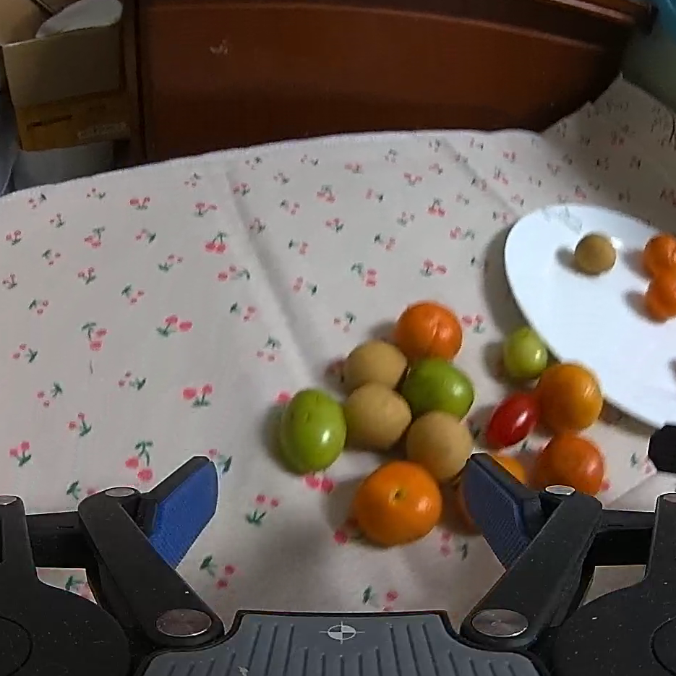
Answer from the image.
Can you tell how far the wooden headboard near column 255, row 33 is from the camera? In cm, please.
About 37 cm from the camera.
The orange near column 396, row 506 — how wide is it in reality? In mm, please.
About 34 mm.
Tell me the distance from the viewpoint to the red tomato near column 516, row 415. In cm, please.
That's 24 cm.
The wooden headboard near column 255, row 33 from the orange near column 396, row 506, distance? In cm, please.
roughly 35 cm
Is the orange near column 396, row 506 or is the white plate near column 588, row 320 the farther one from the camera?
The farther one is the white plate.
